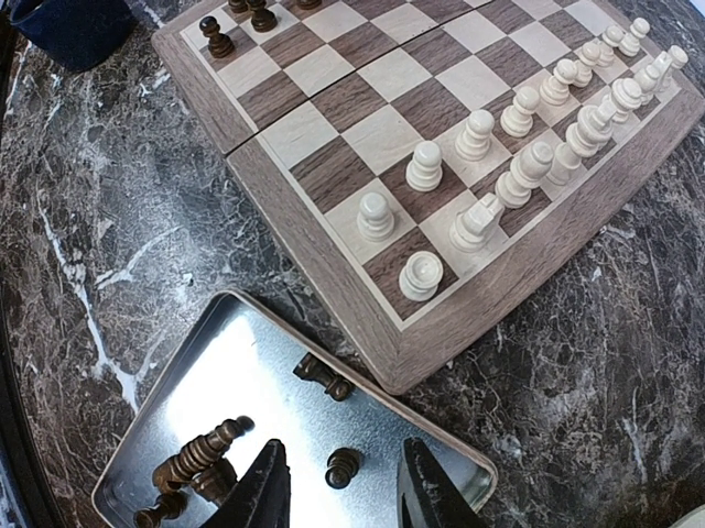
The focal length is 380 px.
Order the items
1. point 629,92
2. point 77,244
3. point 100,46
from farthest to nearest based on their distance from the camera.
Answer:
point 100,46
point 77,244
point 629,92

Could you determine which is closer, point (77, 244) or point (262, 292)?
point (262, 292)

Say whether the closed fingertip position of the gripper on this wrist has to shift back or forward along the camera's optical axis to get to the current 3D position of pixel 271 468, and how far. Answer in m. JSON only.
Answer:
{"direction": "back", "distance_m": 0.017}

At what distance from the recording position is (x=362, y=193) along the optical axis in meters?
0.17

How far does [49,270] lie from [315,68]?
0.23 meters

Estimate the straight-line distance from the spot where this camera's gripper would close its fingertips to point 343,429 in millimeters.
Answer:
83

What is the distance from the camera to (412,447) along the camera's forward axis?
0.09 metres

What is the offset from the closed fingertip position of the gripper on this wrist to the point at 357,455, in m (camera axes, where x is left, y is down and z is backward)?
(-0.007, 0.041, -0.075)

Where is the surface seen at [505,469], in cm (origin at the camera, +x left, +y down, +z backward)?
(-8.2, 10.3, -15.9)

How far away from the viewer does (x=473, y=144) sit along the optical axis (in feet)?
0.52

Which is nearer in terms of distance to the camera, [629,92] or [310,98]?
[629,92]

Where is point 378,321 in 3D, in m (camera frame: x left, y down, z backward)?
(-0.015, 0.024, -0.158)

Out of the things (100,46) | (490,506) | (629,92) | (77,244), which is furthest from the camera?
(100,46)

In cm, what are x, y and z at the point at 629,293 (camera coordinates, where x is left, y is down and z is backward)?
(-16.0, 1.6, -16.8)

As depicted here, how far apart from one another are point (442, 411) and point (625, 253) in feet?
0.45

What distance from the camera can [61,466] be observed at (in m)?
0.18

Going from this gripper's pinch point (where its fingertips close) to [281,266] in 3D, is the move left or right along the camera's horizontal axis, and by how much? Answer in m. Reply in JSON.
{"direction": "left", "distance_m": 0.032}

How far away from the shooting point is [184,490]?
0.565 ft

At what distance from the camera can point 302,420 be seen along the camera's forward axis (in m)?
0.17

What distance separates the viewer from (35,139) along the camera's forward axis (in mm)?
246

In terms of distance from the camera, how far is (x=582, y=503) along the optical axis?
14.8cm

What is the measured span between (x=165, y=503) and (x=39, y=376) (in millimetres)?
134

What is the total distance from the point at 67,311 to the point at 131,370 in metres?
0.07

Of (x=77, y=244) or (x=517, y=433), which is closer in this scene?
(x=517, y=433)

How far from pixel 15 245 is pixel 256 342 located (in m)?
0.23

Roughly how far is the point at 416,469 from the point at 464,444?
0.09m

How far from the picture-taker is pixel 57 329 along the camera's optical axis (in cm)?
20.4
